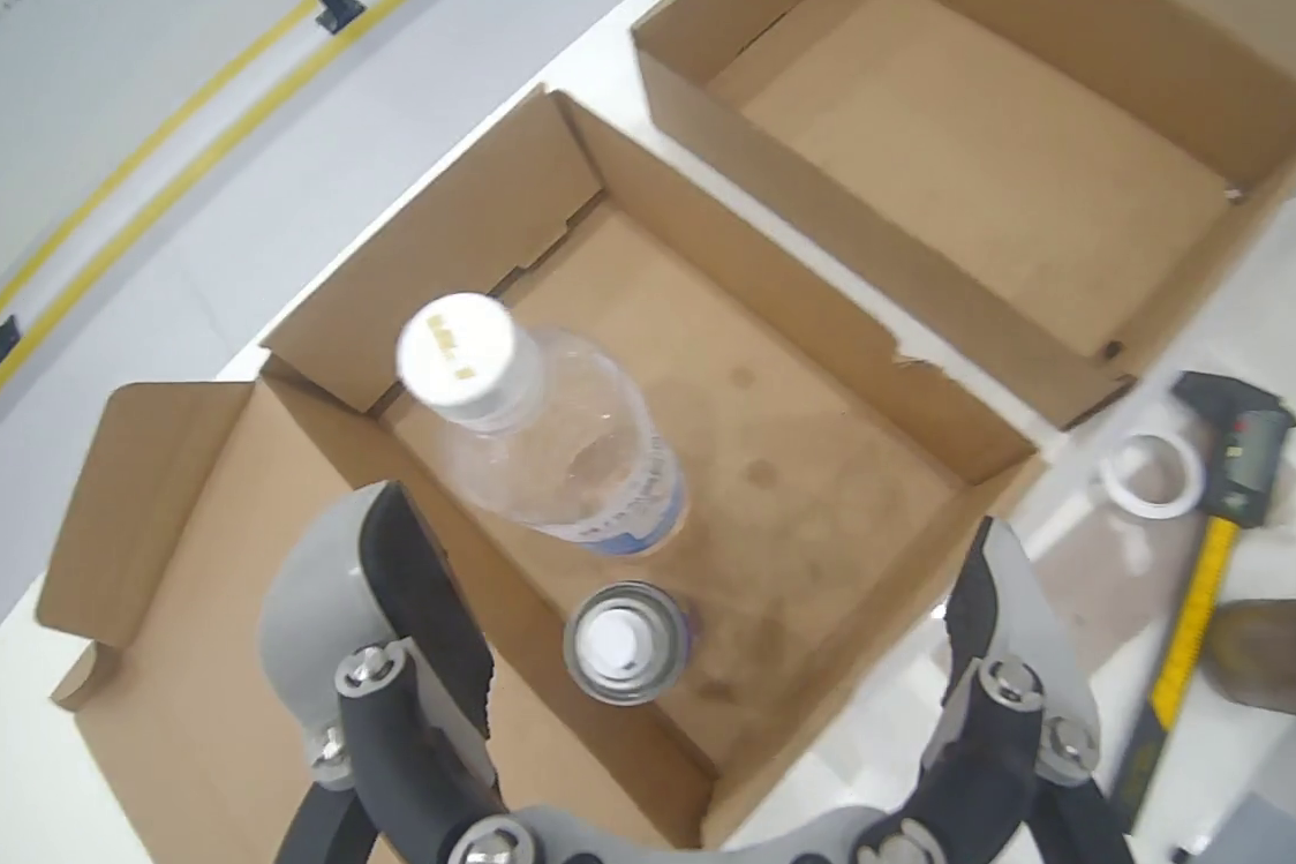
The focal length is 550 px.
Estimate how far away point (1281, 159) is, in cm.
27.7
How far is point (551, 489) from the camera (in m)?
0.169
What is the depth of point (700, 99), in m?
0.287
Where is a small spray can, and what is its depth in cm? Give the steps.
Pixel: (624, 645)
Endpoints: (577, 683), (679, 604)
Size in the image = √((679 - 577)² + (683 - 604)²) = 129 px
Actual size ≈ 4.5 cm
Distance = focal length · actual size / size in the image = 550 · 4.5 / 129 = 19.2 cm
